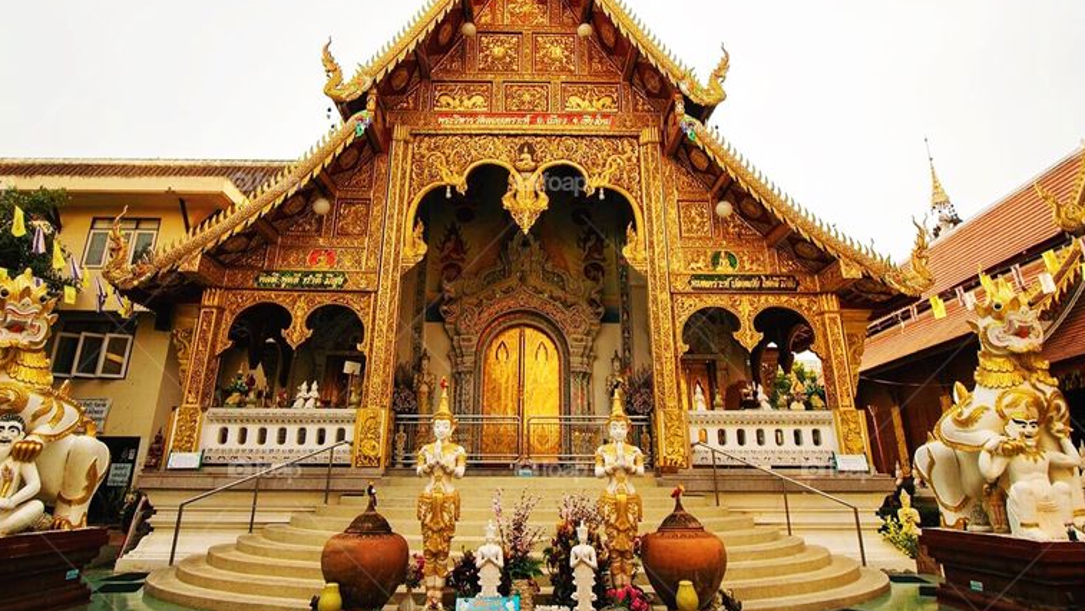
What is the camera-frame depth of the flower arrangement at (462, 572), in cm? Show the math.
Edges: (465, 549), (465, 597)
Real span across the view: about 31.2 cm
Apparent span = 597 - 549 = 48 px
Focal length: about 680 px
Depth = focal length * real span / apparent span = 680 * 31.2 / 48 = 442.0 cm
